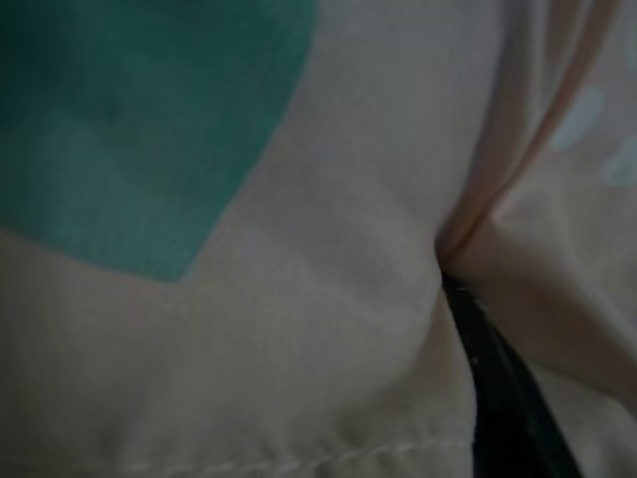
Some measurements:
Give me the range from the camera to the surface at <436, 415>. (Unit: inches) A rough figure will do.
3 in.
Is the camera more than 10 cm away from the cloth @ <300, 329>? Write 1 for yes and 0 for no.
0
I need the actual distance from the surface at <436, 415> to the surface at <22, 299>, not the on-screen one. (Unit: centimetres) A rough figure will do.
7 cm.
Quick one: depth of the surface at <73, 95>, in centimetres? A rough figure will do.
5 cm.
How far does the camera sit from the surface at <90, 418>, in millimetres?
60 mm.
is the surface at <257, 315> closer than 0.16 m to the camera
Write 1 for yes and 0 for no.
1
